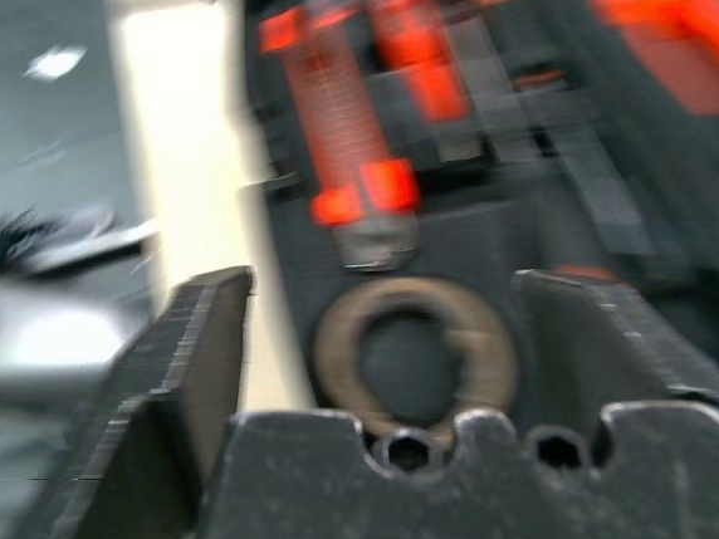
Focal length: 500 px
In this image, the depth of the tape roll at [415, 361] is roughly 0.147 m.
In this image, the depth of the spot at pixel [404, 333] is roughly 0.151 m.
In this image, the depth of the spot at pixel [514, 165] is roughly 0.176 m.
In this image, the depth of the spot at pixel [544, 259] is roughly 0.156 m.
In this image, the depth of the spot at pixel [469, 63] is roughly 0.201 m.
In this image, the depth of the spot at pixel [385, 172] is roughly 0.175 m.
